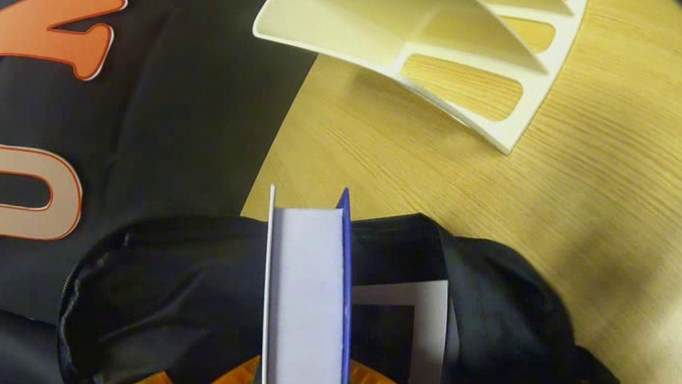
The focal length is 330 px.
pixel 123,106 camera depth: 45.1cm
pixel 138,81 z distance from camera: 44.2cm
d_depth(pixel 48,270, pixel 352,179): 12.6cm
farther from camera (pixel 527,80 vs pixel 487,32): pixel 487,32
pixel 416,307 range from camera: 21.0cm
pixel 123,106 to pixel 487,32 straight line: 55.2cm
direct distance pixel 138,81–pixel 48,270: 57.8cm
